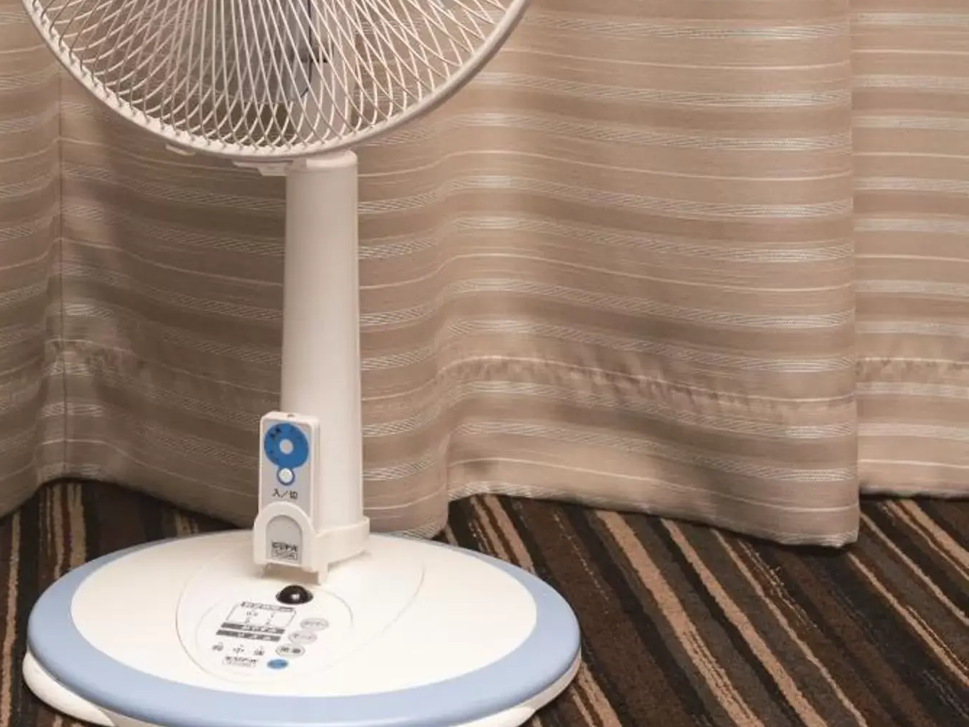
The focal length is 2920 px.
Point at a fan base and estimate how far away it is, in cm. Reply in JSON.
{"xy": [303, 646], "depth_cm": 170.5}
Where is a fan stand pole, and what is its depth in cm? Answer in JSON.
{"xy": [327, 347], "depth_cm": 177.3}
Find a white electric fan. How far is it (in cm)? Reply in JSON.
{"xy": [286, 19], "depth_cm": 168.3}
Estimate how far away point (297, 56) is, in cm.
169.5
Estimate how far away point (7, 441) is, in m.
2.030
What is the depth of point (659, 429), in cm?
204.3
